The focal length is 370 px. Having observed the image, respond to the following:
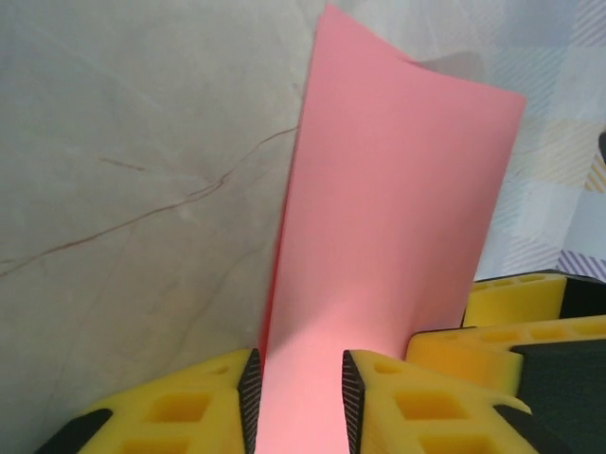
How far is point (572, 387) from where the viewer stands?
0.092 m

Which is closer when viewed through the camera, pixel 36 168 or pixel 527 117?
pixel 36 168

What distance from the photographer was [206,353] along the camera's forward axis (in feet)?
0.269

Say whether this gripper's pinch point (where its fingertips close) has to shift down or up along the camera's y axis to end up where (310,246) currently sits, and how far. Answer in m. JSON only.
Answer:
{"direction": "up", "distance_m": 0.031}

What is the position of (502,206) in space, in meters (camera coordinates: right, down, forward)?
(0.119, -0.013, 0.216)

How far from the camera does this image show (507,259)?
0.876 feet

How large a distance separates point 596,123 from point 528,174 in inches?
8.36

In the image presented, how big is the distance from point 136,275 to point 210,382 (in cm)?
2.6

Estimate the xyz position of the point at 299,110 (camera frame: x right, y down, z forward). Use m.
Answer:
(0.000, -0.025, 0.080)

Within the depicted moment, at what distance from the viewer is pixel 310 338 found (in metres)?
0.106

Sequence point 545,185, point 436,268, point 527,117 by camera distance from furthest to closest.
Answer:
point 545,185 > point 527,117 > point 436,268

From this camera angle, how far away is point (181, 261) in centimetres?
7.0

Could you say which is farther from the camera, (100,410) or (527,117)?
(527,117)

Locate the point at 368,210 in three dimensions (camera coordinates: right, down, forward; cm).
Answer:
(2.1, -0.5, 10.8)

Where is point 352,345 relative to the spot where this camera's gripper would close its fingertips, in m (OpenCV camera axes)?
(0.017, 0.002, 0.025)

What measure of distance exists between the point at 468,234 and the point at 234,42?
115 millimetres

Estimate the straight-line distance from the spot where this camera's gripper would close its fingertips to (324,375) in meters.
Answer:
0.023

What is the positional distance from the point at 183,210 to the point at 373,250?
0.065m

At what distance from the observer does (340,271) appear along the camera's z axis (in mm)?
107

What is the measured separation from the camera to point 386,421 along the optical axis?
2.36 inches

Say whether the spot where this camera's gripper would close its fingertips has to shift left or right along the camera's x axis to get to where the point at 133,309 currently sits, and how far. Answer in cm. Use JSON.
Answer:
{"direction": "left", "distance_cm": 3.0}

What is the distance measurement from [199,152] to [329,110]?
0.117 ft

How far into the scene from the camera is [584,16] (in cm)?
21.9

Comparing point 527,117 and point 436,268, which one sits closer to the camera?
point 436,268

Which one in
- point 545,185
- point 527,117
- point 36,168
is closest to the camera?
point 36,168

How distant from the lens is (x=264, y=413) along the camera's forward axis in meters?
0.101
